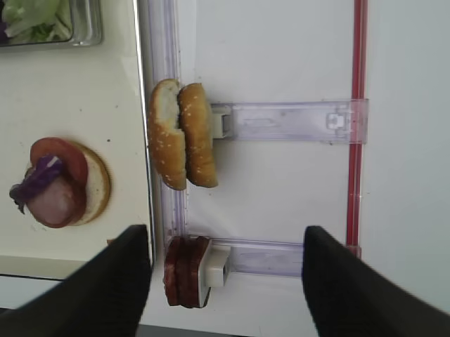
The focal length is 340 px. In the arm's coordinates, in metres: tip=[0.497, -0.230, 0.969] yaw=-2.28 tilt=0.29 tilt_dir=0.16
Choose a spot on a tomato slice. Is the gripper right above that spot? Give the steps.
Tomato slice: at (60, 147)
Going straight down, the gripper lands at: (274, 153)
Gap right in the image ≈ -0.196 m
Gap up in the image ≈ 0.003 m
Image right, in the arm's axes = (cos(yaw), sin(yaw)) = (cos(-2.28), sin(-2.28)) = (-0.651, -0.759)
Image up, in the arm's axes = (-sin(yaw), cos(yaw)) = (0.759, -0.651)
Move = gap right × image right + gap up × image up = -0.196 × (-0.651, -0.759) + 0.003 × (0.759, -0.651) = (0.130, 0.147) m
Goal = tip + move = (0.497, -0.230) + (0.130, 0.147) = (0.627, -0.083) m
Distance to move = √(0.130² + 0.147²) = 0.196 m
Lined up (within 0.02 m)? 0.196 ≥ 0.02, so no
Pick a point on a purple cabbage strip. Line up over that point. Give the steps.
Purple cabbage strip: at (49, 168)
Going straight down, the gripper lands at: (274, 153)
Gap right in the image ≈ -0.198 m
Gap up in the image ≈ -0.014 m
Image right, in the arm's axes = (cos(yaw), sin(yaw)) = (cos(-2.28), sin(-2.28)) = (-0.651, -0.759)
Image up, in the arm's axes = (-sin(yaw), cos(yaw)) = (0.759, -0.651)
Move = gap right × image right + gap up × image up = -0.198 × (-0.651, -0.759) + (-0.014) × (0.759, -0.651) = (0.118, 0.159) m
Goal = tip + move = (0.497, -0.230) + (0.118, 0.159) = (0.615, -0.071) m
Distance to move = √(0.118² + 0.159²) = 0.198 m
Lined up before moving (within 0.02 m)? 0.198 ≥ 0.02, so no
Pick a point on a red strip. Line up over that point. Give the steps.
Red strip: at (360, 31)
Going straight down, the gripper lands at: (274, 153)
Gap right in the image ≈ 0.065 m
Gap up in the image ≈ 0.105 m
Image right, in the arm's axes = (cos(yaw), sin(yaw)) = (cos(-2.28), sin(-2.28)) = (-0.651, -0.759)
Image up, in the arm's axes = (-sin(yaw), cos(yaw)) = (0.759, -0.651)
Move = gap right × image right + gap up × image up = 0.065 × (-0.651, -0.759) + 0.105 × (0.759, -0.651) = (0.037, -0.118) m
Goal = tip + move = (0.497, -0.230) + (0.037, -0.118) = (0.534, -0.348) m
Distance to move = √(0.037² + (-0.118)²) = 0.124 m
Lined up before moving (within 0.02 m)? 0.124 ≥ 0.02, so no
